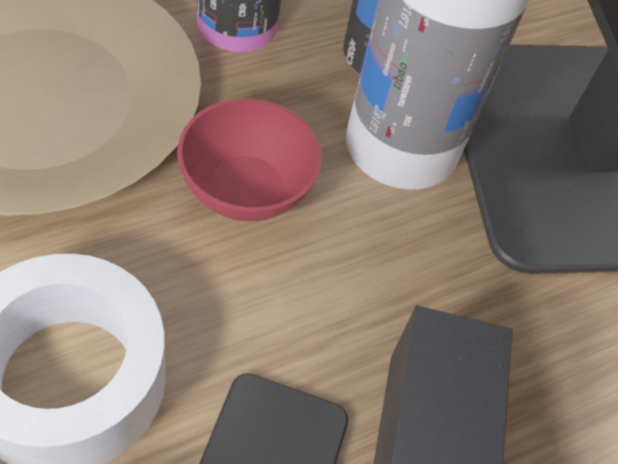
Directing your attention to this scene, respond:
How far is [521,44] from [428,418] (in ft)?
1.255

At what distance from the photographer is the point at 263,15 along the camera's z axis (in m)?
0.628

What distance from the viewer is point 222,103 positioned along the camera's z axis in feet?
1.849

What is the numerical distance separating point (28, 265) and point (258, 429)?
6.45 inches

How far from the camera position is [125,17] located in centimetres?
63.6

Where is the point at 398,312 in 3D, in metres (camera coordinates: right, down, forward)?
(0.059, 0.053, 0.534)

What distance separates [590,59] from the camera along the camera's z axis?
2.237 ft

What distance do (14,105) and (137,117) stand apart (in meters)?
0.089

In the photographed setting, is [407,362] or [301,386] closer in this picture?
[407,362]

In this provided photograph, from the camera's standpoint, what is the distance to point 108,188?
1.756 feet

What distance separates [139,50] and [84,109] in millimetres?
69

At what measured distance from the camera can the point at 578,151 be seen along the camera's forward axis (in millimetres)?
622

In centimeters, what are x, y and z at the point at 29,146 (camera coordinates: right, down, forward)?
(-19.7, -6.0, 56.7)

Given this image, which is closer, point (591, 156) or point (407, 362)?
point (407, 362)

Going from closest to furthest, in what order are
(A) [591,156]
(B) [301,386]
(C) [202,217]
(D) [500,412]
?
(D) [500,412] → (B) [301,386] → (C) [202,217] → (A) [591,156]

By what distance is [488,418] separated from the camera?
0.425 m

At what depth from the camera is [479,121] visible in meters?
0.626
